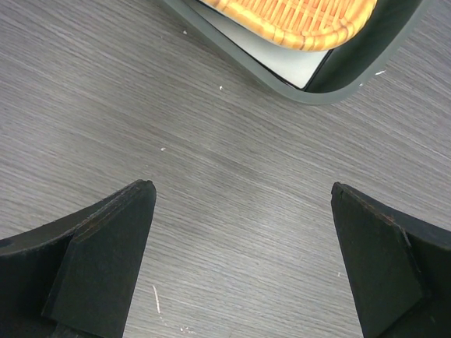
the basket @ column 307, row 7 distance from fingertips: 14.2 centimetres
